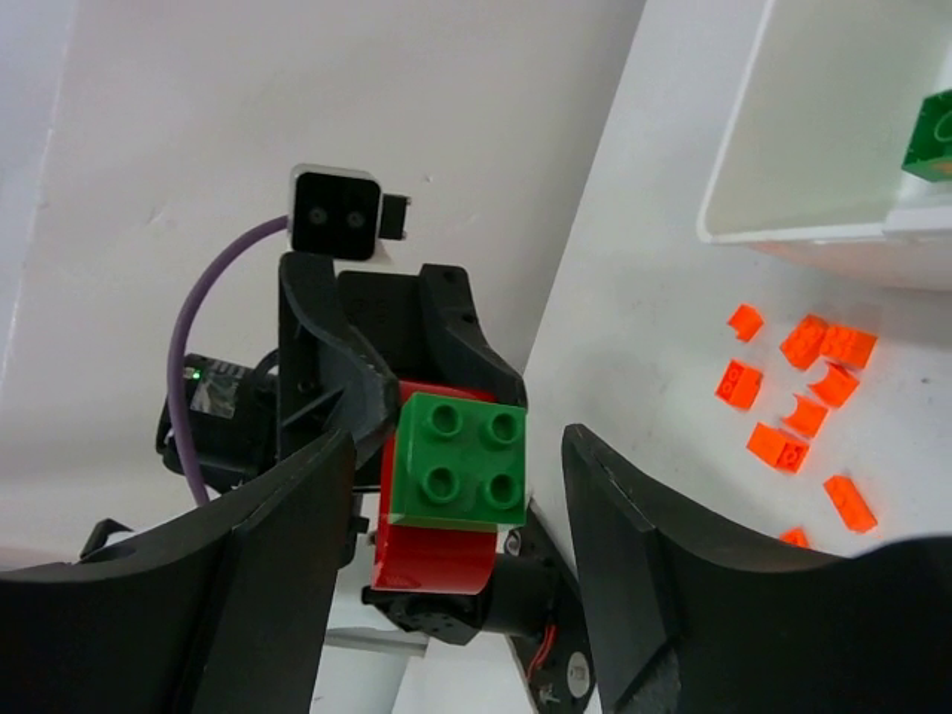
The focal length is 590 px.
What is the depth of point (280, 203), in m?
0.659
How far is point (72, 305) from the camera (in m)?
0.635
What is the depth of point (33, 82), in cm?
60.6
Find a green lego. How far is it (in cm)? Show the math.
Location: (461, 446)
Endpoints: (394, 457), (524, 468)
Apparent size = sqrt((524 - 394)**2 + (468 - 457)**2) = 130 px
Physical size ~ 3.4 cm
Distance = focal length * physical size / apparent size = 590 * 3.4 / 130 = 15.4 cm
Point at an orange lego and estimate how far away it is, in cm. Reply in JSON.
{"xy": [857, 516], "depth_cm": 24.8}
